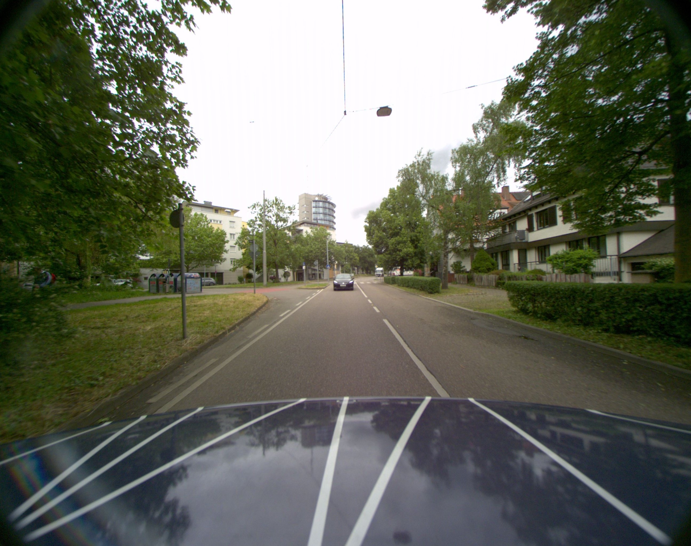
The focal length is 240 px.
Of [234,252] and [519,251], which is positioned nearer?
[519,251]

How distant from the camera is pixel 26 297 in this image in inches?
139

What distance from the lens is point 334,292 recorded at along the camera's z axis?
20824 millimetres

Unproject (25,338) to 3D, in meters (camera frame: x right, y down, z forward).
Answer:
(-4.53, 0.89, 3.42)

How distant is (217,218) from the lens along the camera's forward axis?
166 ft

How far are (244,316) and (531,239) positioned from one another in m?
23.4

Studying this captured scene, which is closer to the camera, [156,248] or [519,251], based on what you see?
[156,248]

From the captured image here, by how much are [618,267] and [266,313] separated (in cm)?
1962

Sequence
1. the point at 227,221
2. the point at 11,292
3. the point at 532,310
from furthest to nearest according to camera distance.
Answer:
the point at 227,221
the point at 532,310
the point at 11,292

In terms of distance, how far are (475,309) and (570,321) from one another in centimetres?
428

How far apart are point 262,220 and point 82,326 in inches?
999

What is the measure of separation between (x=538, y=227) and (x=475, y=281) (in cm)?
661

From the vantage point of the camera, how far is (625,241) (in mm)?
13731

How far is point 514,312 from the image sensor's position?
7.74m

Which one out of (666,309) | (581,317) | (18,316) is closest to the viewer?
(18,316)

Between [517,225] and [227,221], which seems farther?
[227,221]

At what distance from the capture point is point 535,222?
20.3 meters

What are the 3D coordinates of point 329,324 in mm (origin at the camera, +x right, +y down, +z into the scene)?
(-579, 1600, 7985)

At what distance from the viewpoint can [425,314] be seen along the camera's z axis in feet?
30.7

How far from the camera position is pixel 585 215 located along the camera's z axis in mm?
6673

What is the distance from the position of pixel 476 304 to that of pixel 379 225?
20975 millimetres

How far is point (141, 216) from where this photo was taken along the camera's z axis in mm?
6153

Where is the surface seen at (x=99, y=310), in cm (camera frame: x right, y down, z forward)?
(-1074, 150, 1052)
